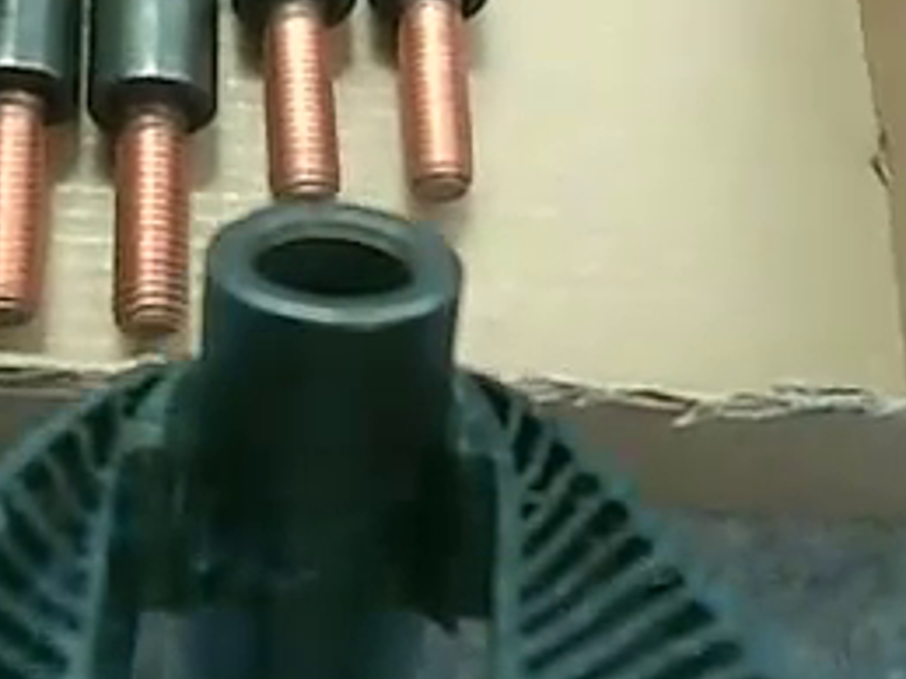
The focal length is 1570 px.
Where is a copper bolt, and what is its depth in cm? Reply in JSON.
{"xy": [155, 141], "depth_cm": 20.9}
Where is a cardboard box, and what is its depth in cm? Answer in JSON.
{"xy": [799, 232], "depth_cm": 22.8}
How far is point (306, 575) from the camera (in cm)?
10.8
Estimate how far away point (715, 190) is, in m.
0.230
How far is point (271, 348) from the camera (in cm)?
10.5
